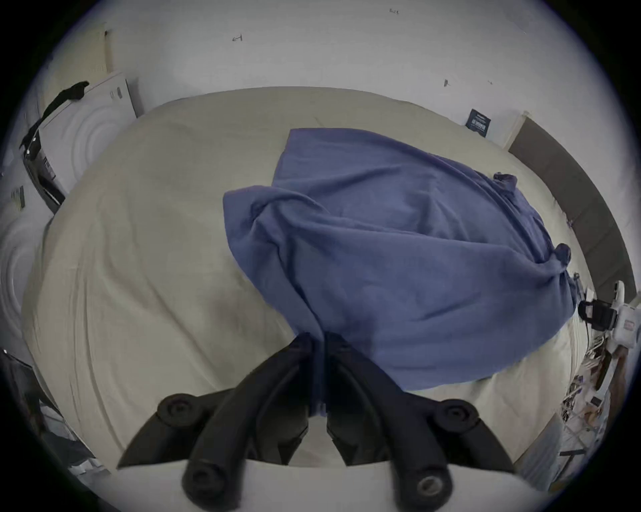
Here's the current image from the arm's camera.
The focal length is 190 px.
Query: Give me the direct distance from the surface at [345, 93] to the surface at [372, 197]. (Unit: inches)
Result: 25.7 in
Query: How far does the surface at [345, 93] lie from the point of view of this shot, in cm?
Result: 53.1 cm
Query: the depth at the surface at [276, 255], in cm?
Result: 14.2 cm
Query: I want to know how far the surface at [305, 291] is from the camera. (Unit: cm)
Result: 13.8 cm
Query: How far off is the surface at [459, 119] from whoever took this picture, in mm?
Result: 674 mm
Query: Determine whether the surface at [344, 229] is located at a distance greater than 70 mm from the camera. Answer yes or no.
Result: yes
